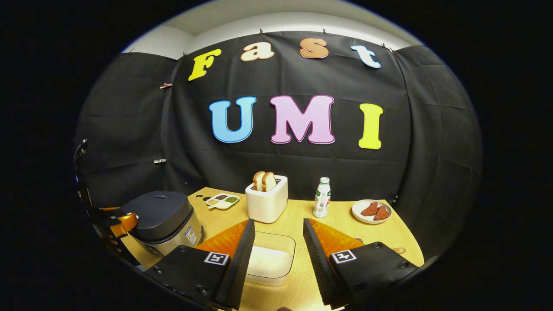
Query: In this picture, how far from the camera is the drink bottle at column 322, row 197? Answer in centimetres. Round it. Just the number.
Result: 53
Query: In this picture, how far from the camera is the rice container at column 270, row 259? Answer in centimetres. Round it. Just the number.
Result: 30
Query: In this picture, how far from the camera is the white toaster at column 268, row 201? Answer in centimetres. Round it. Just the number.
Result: 51
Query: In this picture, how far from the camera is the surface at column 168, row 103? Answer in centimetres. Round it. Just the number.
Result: 84
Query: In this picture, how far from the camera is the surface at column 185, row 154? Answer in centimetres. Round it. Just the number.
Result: 90
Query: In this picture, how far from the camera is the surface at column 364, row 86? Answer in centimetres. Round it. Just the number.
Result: 64
